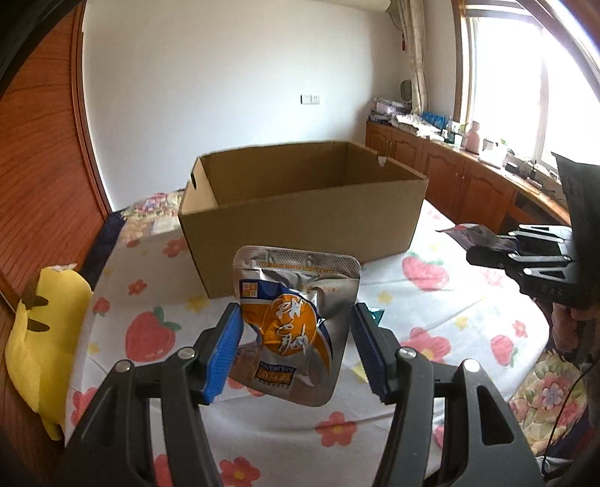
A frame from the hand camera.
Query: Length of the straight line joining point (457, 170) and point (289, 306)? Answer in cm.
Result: 156.1 centimetres
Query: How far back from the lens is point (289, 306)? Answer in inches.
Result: 4.1 inches
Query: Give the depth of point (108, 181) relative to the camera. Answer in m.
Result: 1.467 metres
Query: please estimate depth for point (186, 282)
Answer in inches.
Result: 11.4 inches
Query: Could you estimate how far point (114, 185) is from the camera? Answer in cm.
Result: 151.6 centimetres
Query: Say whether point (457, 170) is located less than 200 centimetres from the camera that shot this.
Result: yes
